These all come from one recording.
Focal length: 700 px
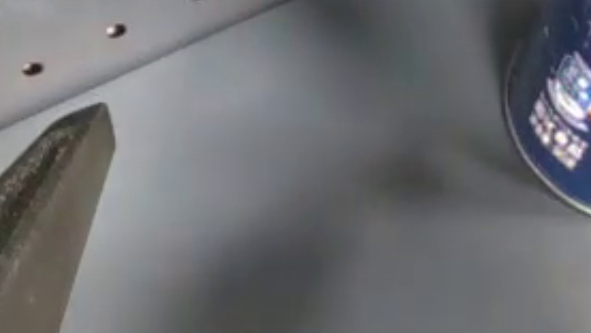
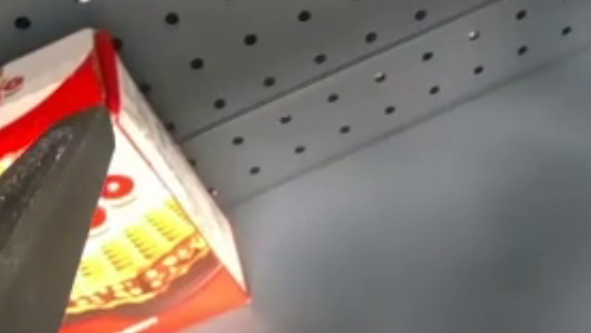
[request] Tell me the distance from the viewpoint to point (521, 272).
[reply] Point (521, 272) sits about 319 millimetres away.
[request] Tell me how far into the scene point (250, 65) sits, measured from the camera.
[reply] It's roughly 342 millimetres from the lens.
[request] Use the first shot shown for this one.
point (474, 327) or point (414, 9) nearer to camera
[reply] Point (474, 327) is nearer the lens.
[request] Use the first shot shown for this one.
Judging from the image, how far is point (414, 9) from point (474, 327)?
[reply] 99 millimetres or so.
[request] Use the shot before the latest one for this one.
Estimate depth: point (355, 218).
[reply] 196 millimetres.
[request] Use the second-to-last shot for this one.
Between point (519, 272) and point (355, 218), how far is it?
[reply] It comes to 47 millimetres.
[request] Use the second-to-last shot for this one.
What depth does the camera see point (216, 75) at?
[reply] Approximately 217 millimetres.
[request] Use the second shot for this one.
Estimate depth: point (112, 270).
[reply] Estimated at 314 millimetres.
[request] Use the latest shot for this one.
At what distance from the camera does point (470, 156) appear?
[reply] 368 millimetres or so.
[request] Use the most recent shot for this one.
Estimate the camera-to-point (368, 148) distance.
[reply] It's about 394 millimetres away.
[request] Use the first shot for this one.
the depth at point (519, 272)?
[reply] Close to 183 millimetres.
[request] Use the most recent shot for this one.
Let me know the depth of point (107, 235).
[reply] Around 298 millimetres.
